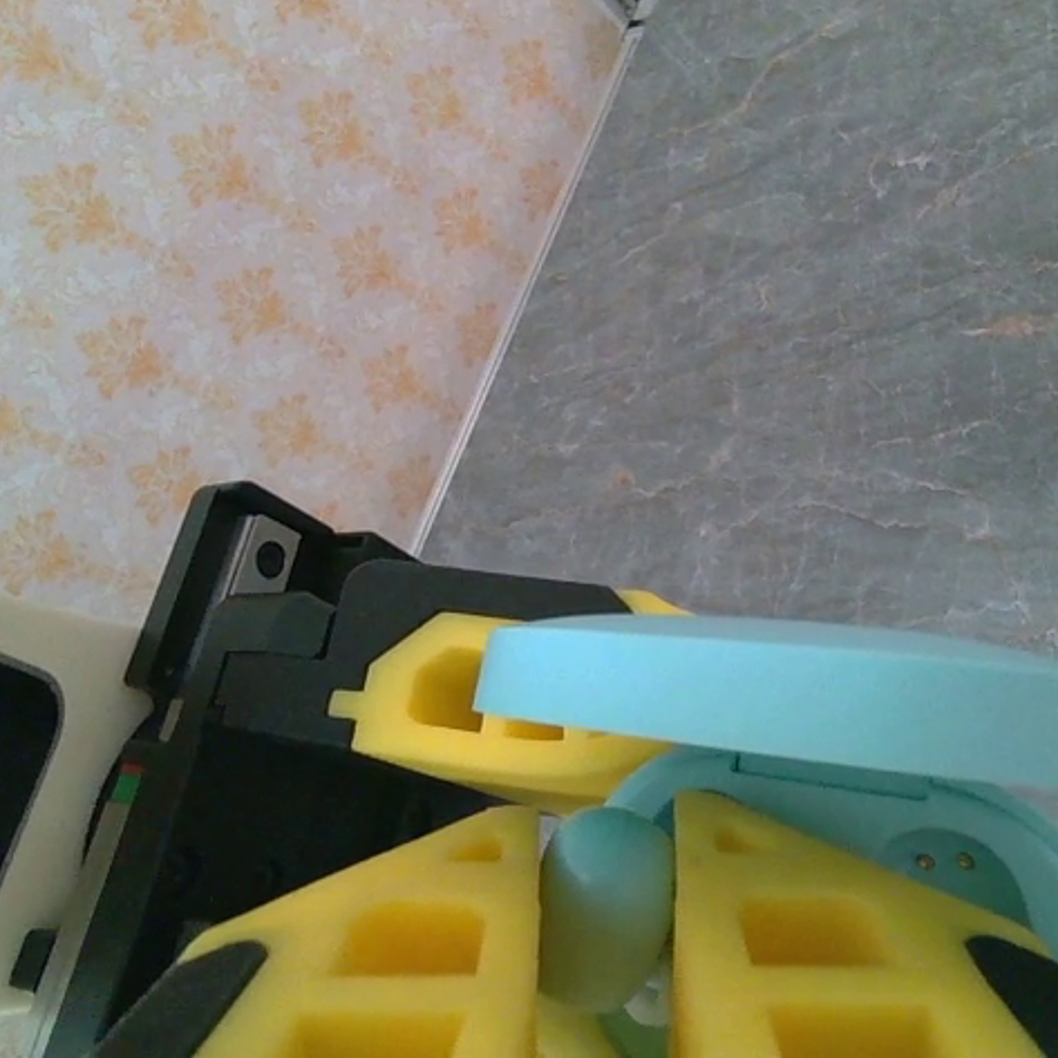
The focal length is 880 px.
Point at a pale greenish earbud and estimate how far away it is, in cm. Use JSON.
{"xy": [607, 891], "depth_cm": 7.6}
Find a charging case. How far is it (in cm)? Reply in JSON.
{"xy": [994, 846], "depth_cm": 8.3}
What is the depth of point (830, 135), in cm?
52.5
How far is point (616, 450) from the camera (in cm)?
55.8
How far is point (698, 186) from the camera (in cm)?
59.0
